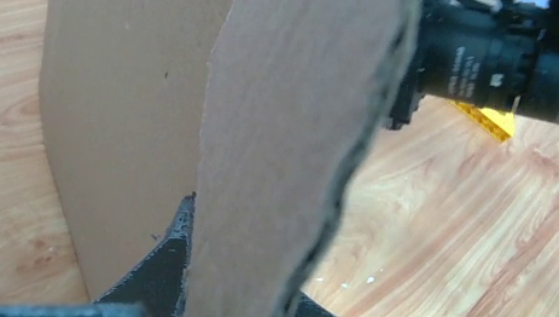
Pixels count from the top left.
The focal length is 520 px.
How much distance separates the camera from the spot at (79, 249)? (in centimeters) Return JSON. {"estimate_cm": 30.6}
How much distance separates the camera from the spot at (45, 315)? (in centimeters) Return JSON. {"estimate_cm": 3.2}
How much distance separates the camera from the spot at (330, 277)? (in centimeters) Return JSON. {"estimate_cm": 40.7}
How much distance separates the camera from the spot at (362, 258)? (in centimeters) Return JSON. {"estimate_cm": 43.2}
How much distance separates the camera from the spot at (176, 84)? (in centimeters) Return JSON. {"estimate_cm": 15.0}
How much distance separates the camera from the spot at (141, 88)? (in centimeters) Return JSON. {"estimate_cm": 17.4}
